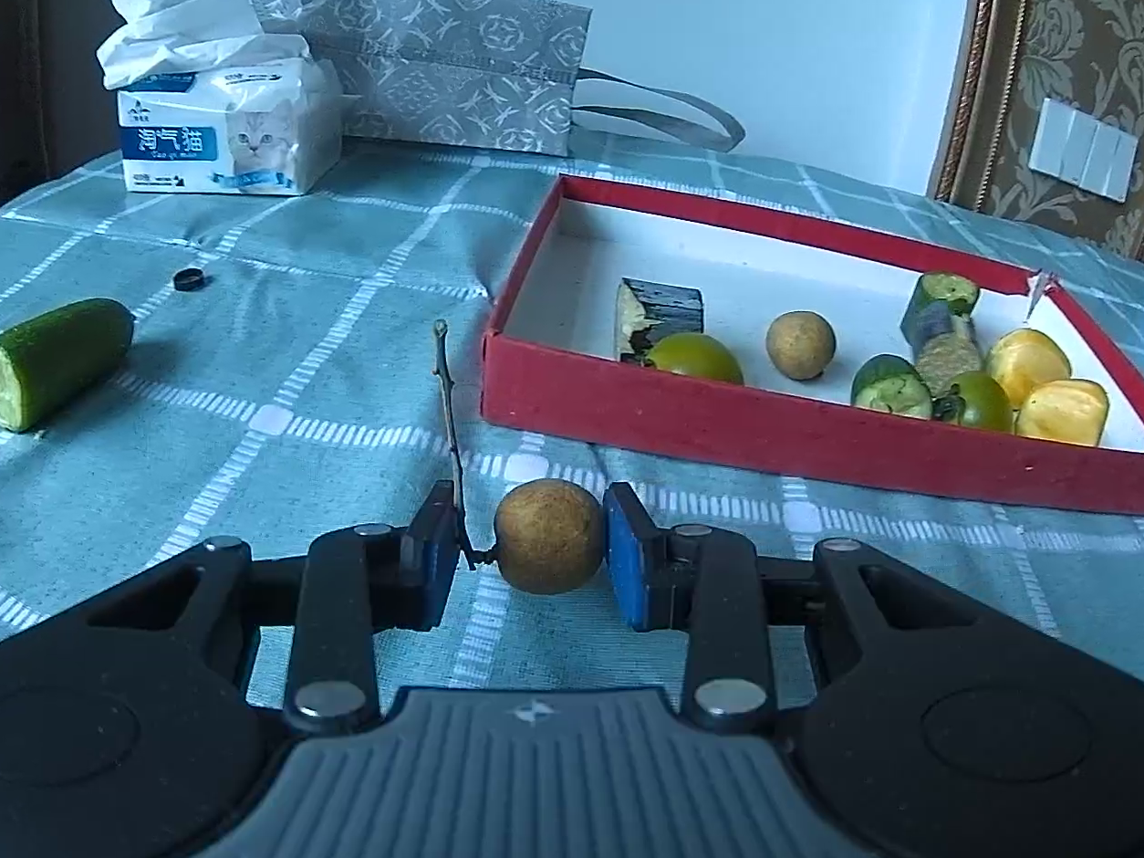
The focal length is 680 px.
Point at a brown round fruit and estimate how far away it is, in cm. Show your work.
Location: (546, 523)
Opposite edges: (544, 479), (554, 593)
Size in the image = √((554 - 544)² + (593 - 479)²) = 114 px
Actual size ≈ 2.4 cm
Distance from the camera = focal length · actual size / size in the image = 680 · 2.4 / 114 = 14.3 cm
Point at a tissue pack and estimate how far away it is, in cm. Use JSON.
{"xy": [263, 128], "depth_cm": 36.5}
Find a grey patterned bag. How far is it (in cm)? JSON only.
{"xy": [445, 61], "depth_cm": 47.7}
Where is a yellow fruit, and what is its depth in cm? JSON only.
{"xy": [1023, 358], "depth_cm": 25.5}
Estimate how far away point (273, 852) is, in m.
0.039
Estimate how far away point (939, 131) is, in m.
0.643
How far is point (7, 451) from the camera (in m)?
0.176
